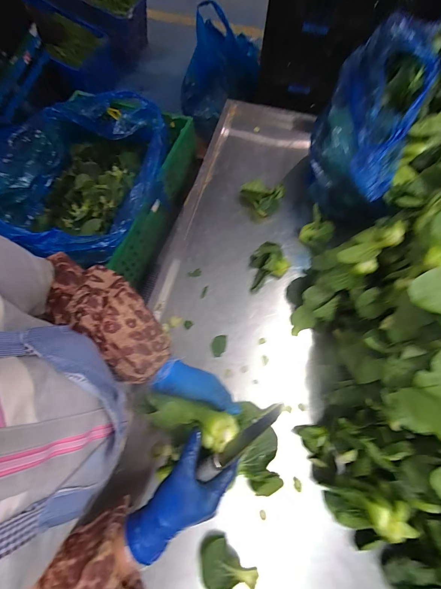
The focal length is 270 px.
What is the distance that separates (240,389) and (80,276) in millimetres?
340

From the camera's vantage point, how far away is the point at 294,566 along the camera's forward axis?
415mm

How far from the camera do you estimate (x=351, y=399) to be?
46.4 centimetres

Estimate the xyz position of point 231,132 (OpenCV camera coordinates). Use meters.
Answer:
(0.031, -0.453, 0.756)

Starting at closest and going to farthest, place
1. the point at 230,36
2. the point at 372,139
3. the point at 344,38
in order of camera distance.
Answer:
the point at 372,139, the point at 344,38, the point at 230,36

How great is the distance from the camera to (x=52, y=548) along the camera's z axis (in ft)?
0.810

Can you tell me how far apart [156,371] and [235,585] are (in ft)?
1.133

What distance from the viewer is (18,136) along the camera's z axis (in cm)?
71.0

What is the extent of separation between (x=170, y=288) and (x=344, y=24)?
1181mm

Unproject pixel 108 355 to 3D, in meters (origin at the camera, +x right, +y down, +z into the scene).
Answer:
(-0.157, 0.086, 0.377)

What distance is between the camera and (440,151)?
17.22 inches

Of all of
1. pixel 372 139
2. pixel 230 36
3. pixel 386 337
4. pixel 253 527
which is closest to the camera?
pixel 386 337

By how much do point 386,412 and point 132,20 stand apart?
240.4 cm

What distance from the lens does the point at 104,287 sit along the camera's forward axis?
413 mm

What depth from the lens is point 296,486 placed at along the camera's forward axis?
451 mm

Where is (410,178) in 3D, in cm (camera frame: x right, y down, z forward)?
(32.3, -19.8, 45.9)

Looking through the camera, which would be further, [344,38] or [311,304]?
[344,38]

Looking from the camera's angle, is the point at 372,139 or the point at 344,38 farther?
the point at 344,38

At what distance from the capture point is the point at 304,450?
476 millimetres

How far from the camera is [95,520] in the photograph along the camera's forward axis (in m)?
0.322

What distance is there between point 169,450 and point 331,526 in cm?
29.1

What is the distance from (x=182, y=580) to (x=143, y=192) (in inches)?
28.81

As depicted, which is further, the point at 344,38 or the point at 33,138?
the point at 344,38
